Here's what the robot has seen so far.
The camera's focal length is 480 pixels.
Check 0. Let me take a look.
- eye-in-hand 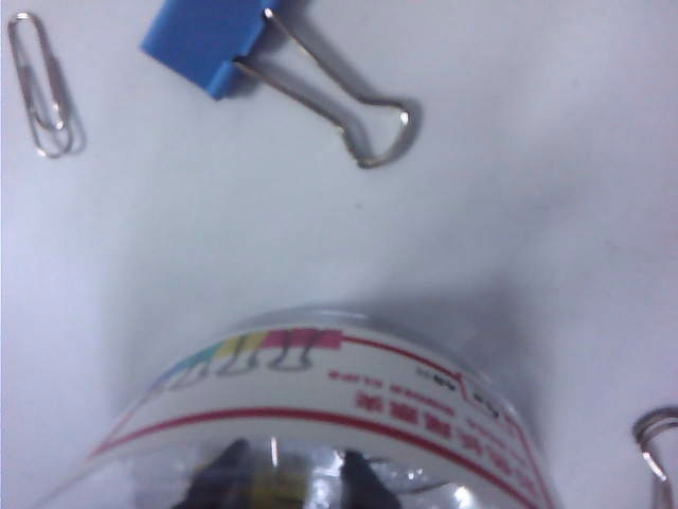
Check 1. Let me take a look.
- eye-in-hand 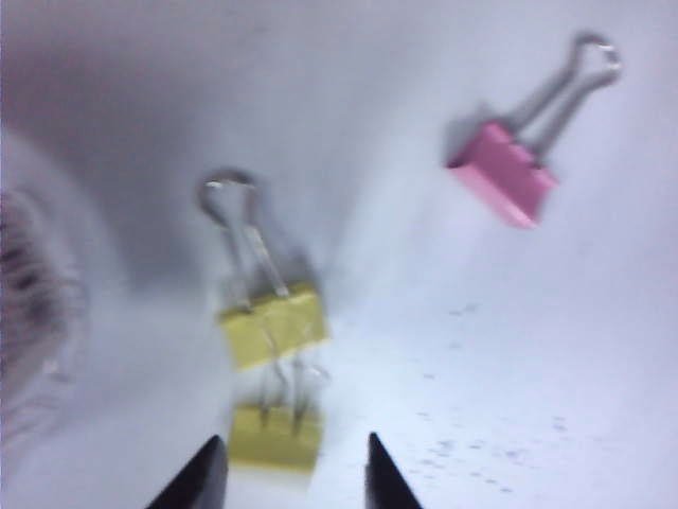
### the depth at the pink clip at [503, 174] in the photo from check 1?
It's roughly 12.2 centimeters from the lens.

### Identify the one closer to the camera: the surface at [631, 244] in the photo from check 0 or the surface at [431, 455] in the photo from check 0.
the surface at [431, 455] in the photo from check 0

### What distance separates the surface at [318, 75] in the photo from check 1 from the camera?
I'd say 11.7 centimeters.

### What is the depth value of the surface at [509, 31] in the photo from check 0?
I'd say 8.5 centimeters.

